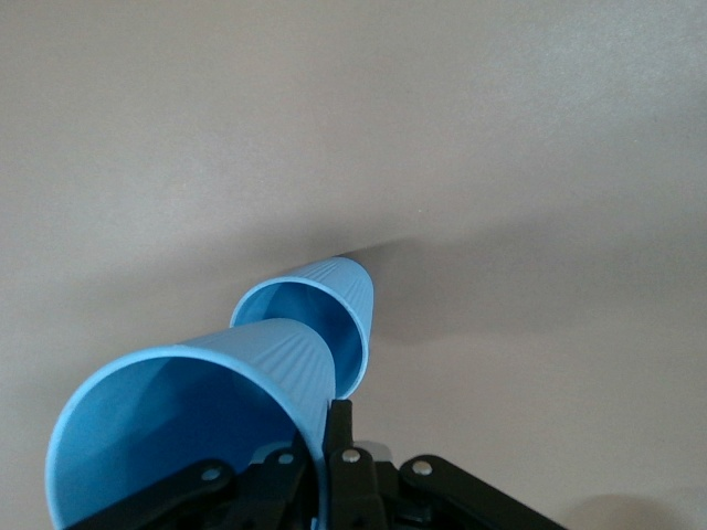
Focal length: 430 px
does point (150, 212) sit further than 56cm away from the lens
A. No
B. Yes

A

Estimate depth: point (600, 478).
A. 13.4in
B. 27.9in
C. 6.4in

A

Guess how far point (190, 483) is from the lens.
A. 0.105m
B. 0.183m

A

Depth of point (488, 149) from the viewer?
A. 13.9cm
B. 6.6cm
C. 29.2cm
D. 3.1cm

C

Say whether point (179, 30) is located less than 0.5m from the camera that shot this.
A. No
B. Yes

B

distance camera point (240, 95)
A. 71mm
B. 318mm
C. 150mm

B

